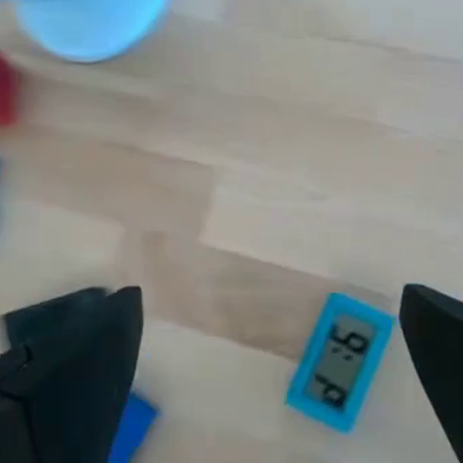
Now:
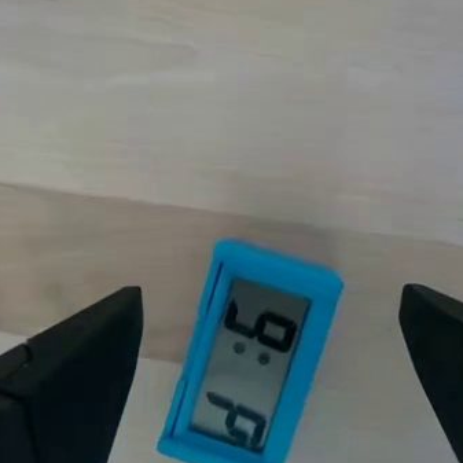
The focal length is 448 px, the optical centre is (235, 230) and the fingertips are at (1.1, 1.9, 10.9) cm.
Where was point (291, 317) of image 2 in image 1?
[365, 336]
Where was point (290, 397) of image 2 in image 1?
[361, 380]
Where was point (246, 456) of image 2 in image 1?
[334, 412]
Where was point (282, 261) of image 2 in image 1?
[363, 306]
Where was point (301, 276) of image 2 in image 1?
[373, 314]
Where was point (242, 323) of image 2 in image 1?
[338, 337]
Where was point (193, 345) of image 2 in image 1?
[310, 346]
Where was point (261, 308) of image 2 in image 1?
[349, 330]
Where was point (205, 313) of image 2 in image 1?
[319, 329]
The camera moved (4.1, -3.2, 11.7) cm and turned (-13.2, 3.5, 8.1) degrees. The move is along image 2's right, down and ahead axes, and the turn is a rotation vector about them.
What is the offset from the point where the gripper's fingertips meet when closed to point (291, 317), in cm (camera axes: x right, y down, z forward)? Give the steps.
Match in image 1: (365, 336)
Lens distortion: small
With the camera's turn undone = (365, 336) rotated by (13.2, -3.5, -8.1) degrees = (339, 214)
Parallax in y = 214 - 317 = -103 px
Pixels from centre = 214 - 230 = -16 px
Depth = (focal length * move down - pixels from centre * move ahead) / parallax = (448 * (-3.2) - (-16) * 11.7) / (-103) = (-1433.6 - (-187.2)) / (-103) = -1246.4 / (-103) = 12.1 cm
Right of the camera = (x - centre x) * depth / focal length = (291 - 235) * 12.1 / 448 = 1.5 cm
Down from the camera = (y - centre y) * depth / focal length = (317 - 230) * 12.1 / 448 = 2.3 cm
From the fingertips = (right, down, depth) - fingertips = (1.5, 2.3, 12.1) - (1.1, 1.9, 10.9) = (0.4, 0.4, 1.2) cm
Between the fingers? maybe
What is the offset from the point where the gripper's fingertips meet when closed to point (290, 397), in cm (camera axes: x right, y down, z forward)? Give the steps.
Match in image 1: (361, 380)
Lens distortion: small
With the camera's turn undone = (361, 380) rotated by (13.2, -3.5, -8.1) degrees = (339, 255)
Parallax in y = 255 - 397 = -142 px
Pixels from centre = 255 - 230 = 25 px
Depth = (focal length * move down - pixels from centre * move ahead) / parallax = (448 * (-3.2) - 25 * 11.7) / (-142) = (-1433.6 - 292.5) / (-142) = -1726.1 / (-142) = 12.2 cm
Right of the camera = (x - centre x) * depth / focal length = (290 - 235) * 12.2 / 448 = 1.5 cm
Down from the camera = (y - centre y) * depth / focal length = (397 - 230) * 12.2 / 448 = 4.5 cm
From the fingertips = (right, down, depth) - fingertips = (1.5, 4.5, 12.2) - (1.1, 1.9, 10.9) = (0.4, 2.6, 1.3) cm
Between the fingers? no
